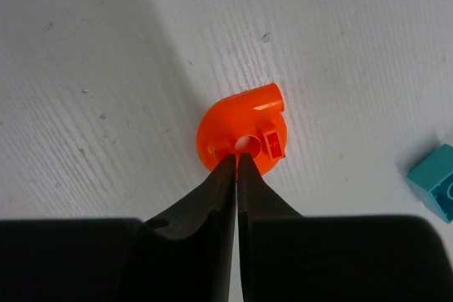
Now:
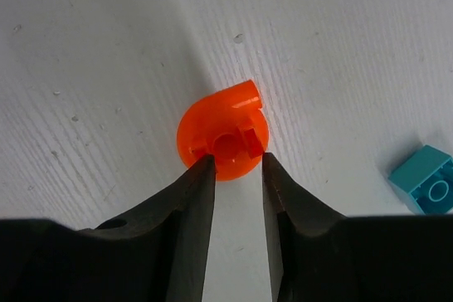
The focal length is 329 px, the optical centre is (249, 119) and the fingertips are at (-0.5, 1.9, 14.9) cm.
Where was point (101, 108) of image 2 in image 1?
[129, 106]
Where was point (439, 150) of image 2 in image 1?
out of view
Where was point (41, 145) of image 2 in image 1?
[69, 143]
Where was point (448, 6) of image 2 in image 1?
out of view
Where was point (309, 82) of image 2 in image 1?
[334, 81]
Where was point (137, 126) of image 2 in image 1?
[164, 124]
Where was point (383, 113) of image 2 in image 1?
[404, 112]
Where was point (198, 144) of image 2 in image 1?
[220, 145]
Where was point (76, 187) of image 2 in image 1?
[103, 184]
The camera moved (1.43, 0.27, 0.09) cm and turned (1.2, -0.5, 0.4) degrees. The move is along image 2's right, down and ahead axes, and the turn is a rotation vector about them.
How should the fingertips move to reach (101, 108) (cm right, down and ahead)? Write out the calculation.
Same point in image 1: (129, 106)
Lens distortion: small
Corrected for the turn = (129, 106) rotated by (-1.2, 0.5, -0.4) degrees = (132, 114)
Parallax in x = 132 - 101 = 31 px
Pixels from centre = 132 - 249 = -117 px
Depth = (focal length * move right - pixels from centre * move ahead) / parallax = (329 * 1.43 - (-117) * 0.09) / 31 = (470.47 - (-10.53)) / 31 = 481 / 31 = 15.5 cm
Right of the camera = (x - centre x) * depth / focal length = (101 - 249) * 15.5 / 329 = -7.0 cm
Down from the camera = (y - centre y) * depth / focal length = (108 - 119) * 15.5 / 329 = -0.5 cm
From the fingertips = (right, down, depth) - fingertips = (-7.0, -0.5, 15.5) - (-0.5, 1.9, 14.9) = (-6.5, -2.4, 0.6) cm
Would closing now pinch that exact spot? no
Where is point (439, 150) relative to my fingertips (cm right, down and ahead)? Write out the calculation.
Same point in image 1: out of view, so can't triangulate
Depth: about 18.4 cm
Right of the camera = (x - centre x) * depth / focal length = (439 - 249) * 18.4 / 329 = 10.6 cm
Down from the camera = (y - centre y) * depth / focal length = (150 - 119) * 18.4 / 329 = 1.7 cm
From the fingertips = (right, down, depth) - fingertips = (10.6, 1.7, 18.4) - (-0.5, 1.9, 14.9) = (11.1, -0.2, 3.5) cm
Would closing now pinch that exact spot? no
